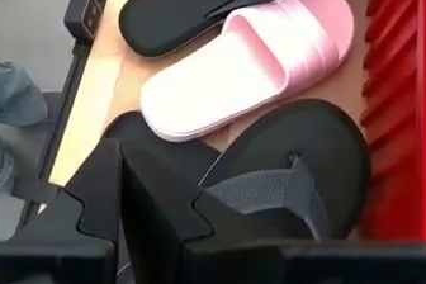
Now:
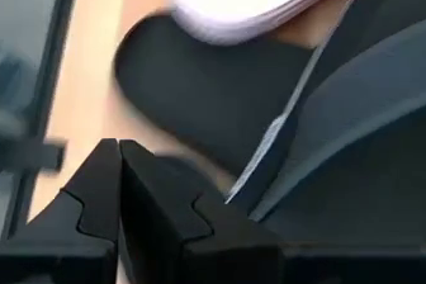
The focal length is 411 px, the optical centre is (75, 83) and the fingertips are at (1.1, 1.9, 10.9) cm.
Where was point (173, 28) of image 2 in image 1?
[141, 124]
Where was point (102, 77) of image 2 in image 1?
[95, 136]
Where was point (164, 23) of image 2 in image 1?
[138, 117]
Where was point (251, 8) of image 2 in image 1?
[187, 125]
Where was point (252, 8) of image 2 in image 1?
[188, 125]
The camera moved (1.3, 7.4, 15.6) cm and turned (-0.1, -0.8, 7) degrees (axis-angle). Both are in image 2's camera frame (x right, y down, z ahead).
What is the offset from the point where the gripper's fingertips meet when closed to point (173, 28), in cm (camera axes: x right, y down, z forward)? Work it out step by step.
In image 1: (141, 124)
Lens distortion: small
With the camera's turn undone = (141, 124) rotated by (0.1, 0.8, -7) degrees = (151, 115)
Parallax in y = 115 - 28 = 87 px
Pixels from centre = 115 - 83 = 32 px
Depth = (focal length * move down - pixels from centre * move ahead) / parallax = (411 * 7.4 - 32 * 15.6) / 87 = (3041.4 - 499.2) / 87 = 2542.2 / 87 = 29.2 cm
Right of the camera = (x - centre x) * depth / focal length = (173 - 75) * 29.2 / 411 = 7.0 cm
Down from the camera = (y - centre y) * depth / focal length = (28 - 83) * 29.2 / 411 = -3.9 cm
From the fingertips = (right, down, depth) - fingertips = (7.0, -3.9, 29.2) - (1.1, 1.9, 10.9) = (5.9, -5.8, 18.3) cm
Between the fingers? no
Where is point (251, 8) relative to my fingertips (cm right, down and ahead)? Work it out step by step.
In image 1: (187, 125)
Lens distortion: small
With the camera's turn undone = (187, 125) rotated by (0.1, 0.8, -7) degrees = (197, 110)
Parallax in y = 110 - 8 = 102 px
Pixels from centre = 110 - 83 = 27 px
Depth = (focal length * move down - pixels from centre * move ahead) / parallax = (411 * 7.4 - 27 * 15.6) / 102 = (3041.4 - 421.2) / 102 = 2620.2 / 102 = 25.7 cm
Right of the camera = (x - centre x) * depth / focal length = (251 - 75) * 25.7 / 411 = 11.0 cm
Down from the camera = (y - centre y) * depth / focal length = (8 - 83) * 25.7 / 411 = -4.7 cm
From the fingertips = (right, down, depth) - fingertips = (11.0, -4.7, 25.7) - (1.1, 1.9, 10.9) = (9.9, -6.6, 14.8) cm
Between the fingers? no
